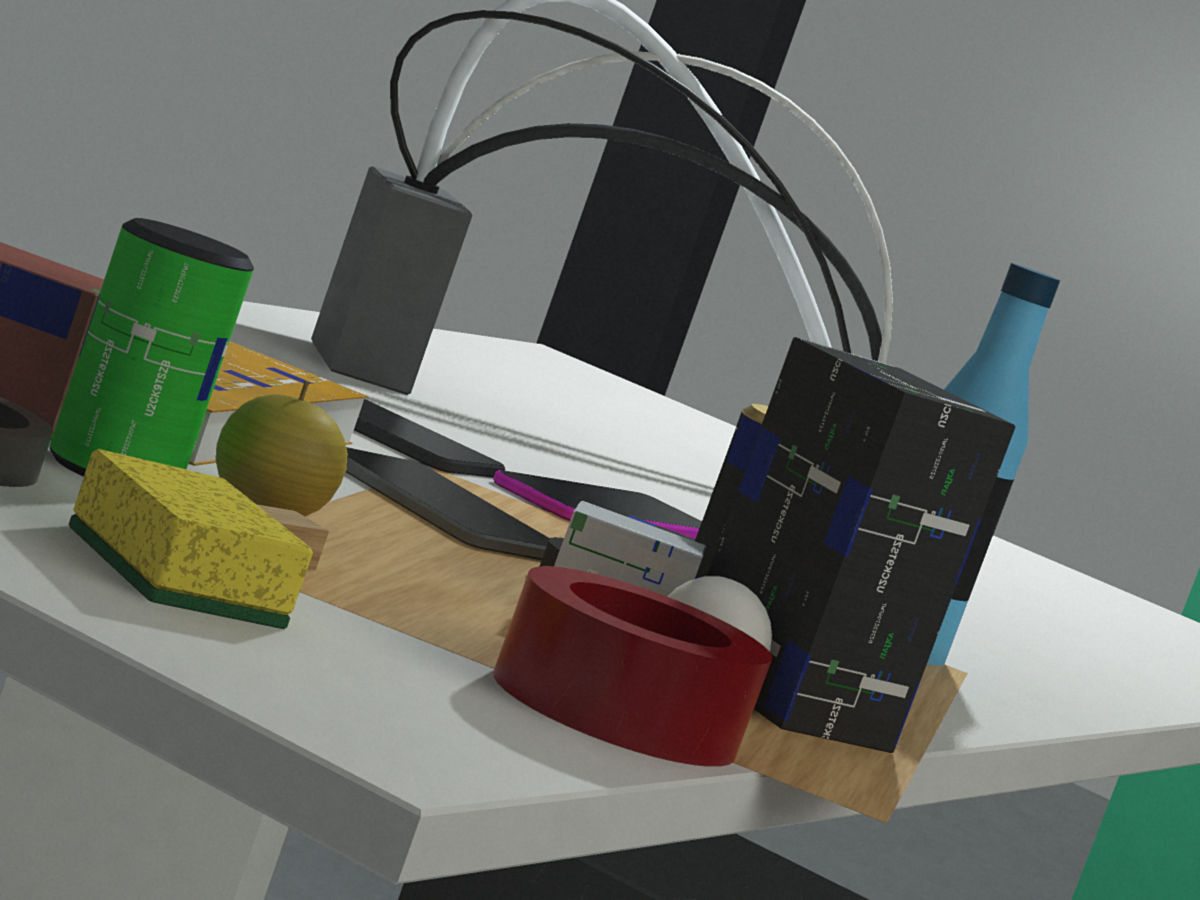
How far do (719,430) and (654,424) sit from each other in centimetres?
11.8

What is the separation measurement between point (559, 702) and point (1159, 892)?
2.465m

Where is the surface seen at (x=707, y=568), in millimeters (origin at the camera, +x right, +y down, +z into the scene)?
(56, 62, 1614)

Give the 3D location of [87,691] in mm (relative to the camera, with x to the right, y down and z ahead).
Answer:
(-197, 93, 1195)

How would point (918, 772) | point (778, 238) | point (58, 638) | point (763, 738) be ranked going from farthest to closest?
point (778, 238) → point (918, 772) → point (763, 738) → point (58, 638)

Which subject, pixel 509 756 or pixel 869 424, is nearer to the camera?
pixel 509 756

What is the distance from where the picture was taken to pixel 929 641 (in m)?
1.494

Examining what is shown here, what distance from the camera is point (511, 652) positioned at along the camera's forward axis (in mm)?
1353

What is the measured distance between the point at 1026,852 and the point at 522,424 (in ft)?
11.244

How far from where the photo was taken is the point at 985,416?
1.471m

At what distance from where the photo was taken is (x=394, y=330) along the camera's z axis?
2.089 metres

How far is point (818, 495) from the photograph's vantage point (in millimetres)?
1486

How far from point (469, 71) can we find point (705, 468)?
344 mm

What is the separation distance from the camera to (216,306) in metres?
1.474

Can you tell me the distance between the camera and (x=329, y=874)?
12.847 feet

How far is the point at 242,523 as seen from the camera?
4.316 feet

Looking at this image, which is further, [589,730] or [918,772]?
[918,772]
